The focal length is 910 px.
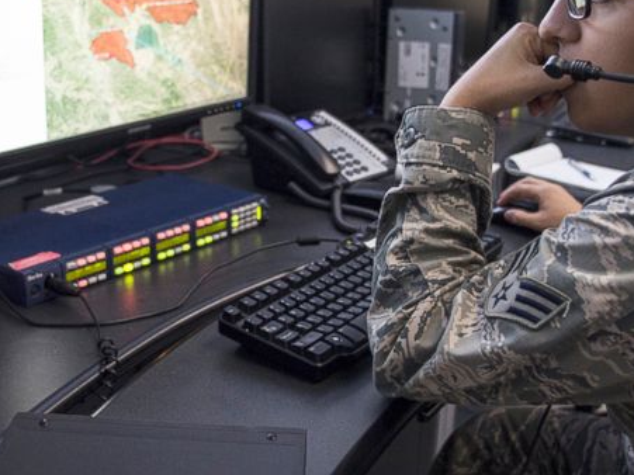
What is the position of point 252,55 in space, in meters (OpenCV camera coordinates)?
(-0.11, -0.31, 1.54)

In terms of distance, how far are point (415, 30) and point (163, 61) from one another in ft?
2.20

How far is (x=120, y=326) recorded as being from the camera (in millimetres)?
915

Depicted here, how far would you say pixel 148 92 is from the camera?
53.2 inches

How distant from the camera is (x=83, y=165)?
1.46 meters

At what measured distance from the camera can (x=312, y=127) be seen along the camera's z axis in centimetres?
151

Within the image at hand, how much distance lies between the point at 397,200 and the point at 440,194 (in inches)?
1.7

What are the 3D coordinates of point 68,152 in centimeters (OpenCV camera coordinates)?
(-34, -12, 124)

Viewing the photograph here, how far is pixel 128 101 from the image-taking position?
1.32 metres

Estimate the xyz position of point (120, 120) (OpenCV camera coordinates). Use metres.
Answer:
(-0.29, -0.17, 1.31)

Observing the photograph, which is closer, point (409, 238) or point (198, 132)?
point (409, 238)

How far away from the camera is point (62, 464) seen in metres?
0.63

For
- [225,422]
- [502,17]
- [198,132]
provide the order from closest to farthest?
[225,422], [198,132], [502,17]

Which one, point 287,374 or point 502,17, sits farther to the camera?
point 502,17

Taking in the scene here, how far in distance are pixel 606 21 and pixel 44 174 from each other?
2.87 feet

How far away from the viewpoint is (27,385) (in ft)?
2.59

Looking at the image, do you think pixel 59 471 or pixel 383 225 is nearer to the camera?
pixel 59 471

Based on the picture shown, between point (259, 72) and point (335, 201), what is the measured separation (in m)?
0.42

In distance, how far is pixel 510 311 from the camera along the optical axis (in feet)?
2.55

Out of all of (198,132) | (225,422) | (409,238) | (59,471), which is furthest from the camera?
(198,132)

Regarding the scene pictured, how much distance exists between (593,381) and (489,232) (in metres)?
0.50

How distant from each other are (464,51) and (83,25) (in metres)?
1.16

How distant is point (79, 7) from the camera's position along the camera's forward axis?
120 centimetres
